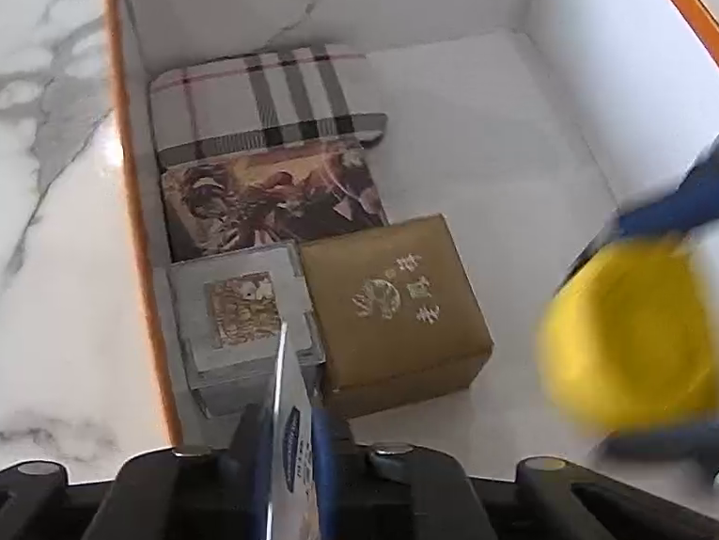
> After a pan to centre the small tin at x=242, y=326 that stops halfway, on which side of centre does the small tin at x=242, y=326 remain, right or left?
Left.
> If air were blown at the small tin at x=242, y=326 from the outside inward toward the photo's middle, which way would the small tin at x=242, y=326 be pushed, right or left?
Right.
